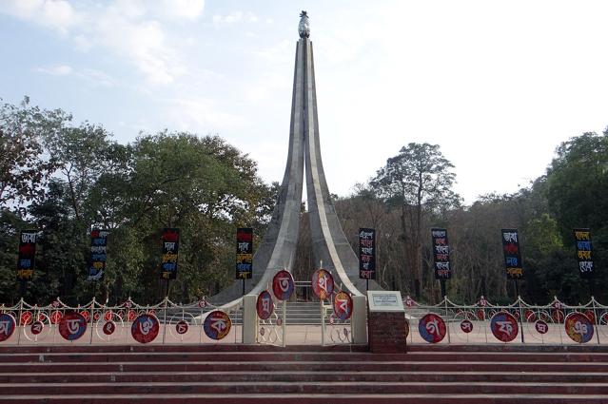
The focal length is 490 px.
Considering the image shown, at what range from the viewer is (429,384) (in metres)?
7.24

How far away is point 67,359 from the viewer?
8297 millimetres

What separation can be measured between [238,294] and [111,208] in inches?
274

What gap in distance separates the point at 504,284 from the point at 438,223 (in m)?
6.44

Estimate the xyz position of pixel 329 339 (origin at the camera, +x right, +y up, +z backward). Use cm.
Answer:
(53, -284, -998)

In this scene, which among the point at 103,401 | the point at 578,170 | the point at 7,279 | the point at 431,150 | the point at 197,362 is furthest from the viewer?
the point at 431,150

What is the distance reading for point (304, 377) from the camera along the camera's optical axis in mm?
7504

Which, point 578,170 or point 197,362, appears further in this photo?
point 578,170

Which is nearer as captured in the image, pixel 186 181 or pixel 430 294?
pixel 186 181

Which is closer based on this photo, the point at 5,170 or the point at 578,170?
the point at 5,170

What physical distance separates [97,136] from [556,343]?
18.7m

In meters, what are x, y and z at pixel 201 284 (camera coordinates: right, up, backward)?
(-5.40, -4.35, -25.52)

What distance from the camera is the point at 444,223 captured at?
2995 cm

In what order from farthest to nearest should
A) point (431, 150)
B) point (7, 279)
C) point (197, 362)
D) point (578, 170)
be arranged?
point (431, 150), point (578, 170), point (7, 279), point (197, 362)

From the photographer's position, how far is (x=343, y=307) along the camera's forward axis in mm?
9000

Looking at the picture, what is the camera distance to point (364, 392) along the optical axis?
7.16 m

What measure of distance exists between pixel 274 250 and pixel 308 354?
1220cm

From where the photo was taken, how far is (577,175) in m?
22.3

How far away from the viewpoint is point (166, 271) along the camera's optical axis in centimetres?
1199

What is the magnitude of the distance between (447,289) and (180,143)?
19620mm

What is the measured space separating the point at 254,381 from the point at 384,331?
7.94 ft

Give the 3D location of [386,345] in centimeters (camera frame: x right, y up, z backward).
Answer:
(143, -248, -836)

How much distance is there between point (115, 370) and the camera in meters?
7.90
